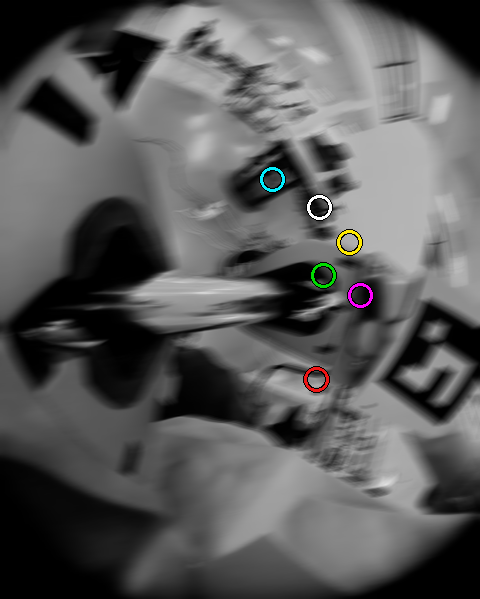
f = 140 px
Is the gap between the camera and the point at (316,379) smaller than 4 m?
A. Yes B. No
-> A
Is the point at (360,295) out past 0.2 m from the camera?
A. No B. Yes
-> A
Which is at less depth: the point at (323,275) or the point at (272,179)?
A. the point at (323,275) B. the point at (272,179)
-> A
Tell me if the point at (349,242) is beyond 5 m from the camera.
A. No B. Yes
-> A
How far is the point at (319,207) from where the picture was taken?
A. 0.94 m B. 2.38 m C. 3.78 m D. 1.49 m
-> B
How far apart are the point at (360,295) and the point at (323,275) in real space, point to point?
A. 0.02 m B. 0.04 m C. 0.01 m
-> B
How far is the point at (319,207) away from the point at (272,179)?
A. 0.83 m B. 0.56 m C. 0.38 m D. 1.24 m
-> D
